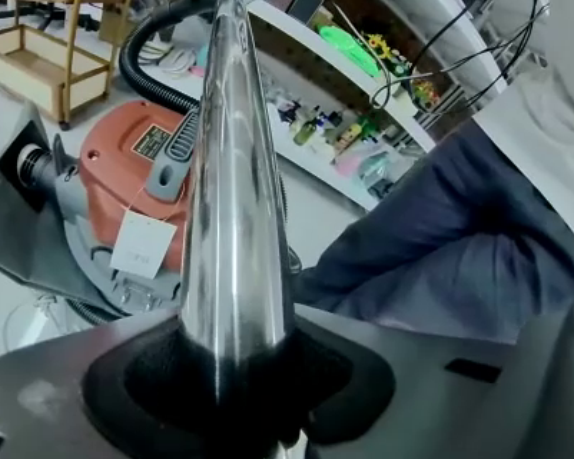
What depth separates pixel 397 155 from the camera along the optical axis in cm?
97.6

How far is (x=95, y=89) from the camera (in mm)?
506

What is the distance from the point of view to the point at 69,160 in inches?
6.13

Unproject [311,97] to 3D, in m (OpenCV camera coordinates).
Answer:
(0.189, -0.832, 1.264)

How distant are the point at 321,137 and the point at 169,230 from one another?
94.3cm

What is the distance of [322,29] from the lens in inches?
22.97

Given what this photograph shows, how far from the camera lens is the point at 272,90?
3.128 feet

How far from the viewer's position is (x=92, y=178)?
15.1 cm

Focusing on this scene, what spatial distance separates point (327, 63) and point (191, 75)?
2.708ft

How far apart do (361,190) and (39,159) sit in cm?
121.8

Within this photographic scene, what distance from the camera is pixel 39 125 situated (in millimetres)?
134

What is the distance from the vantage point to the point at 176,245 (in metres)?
0.207

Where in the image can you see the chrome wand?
[235, 192]

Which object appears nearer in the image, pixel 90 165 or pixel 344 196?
pixel 90 165

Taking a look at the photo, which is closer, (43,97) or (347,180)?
(43,97)

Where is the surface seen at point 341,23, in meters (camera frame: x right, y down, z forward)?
(0.353, -1.046, 0.861)

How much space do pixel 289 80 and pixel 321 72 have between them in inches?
7.95
